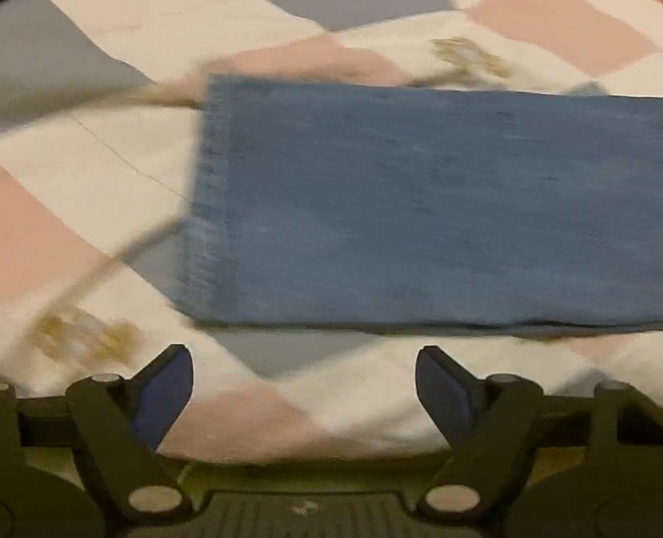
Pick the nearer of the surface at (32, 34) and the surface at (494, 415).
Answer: surface at (494, 415)
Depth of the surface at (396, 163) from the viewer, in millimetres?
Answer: 318
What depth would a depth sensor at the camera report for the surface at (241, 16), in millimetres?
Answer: 328
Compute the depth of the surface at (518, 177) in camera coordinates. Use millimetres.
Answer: 330
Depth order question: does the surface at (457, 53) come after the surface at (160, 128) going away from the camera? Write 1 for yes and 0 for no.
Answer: 1
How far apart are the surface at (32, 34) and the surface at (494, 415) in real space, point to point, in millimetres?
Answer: 355
